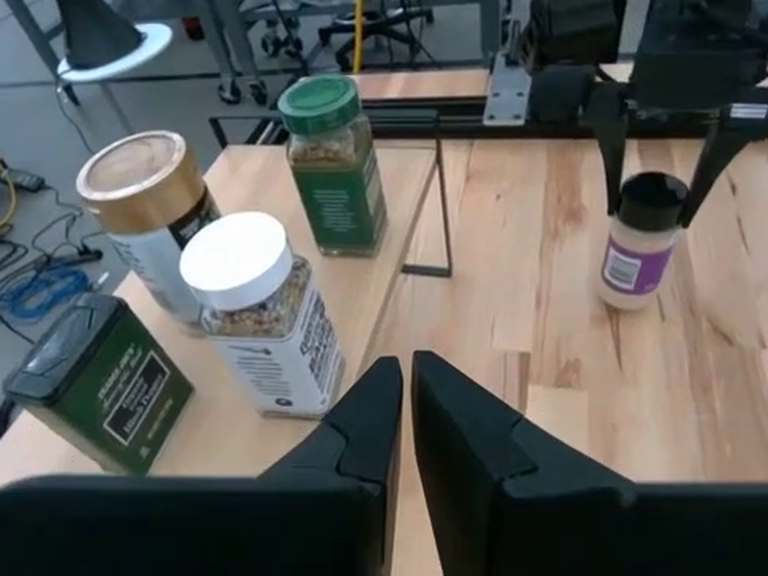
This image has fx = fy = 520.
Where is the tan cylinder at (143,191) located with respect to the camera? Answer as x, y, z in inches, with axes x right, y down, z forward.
(-4.1, -1.9, 9.7)

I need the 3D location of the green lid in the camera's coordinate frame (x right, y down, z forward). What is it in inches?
(-0.9, -3.9, 10.8)

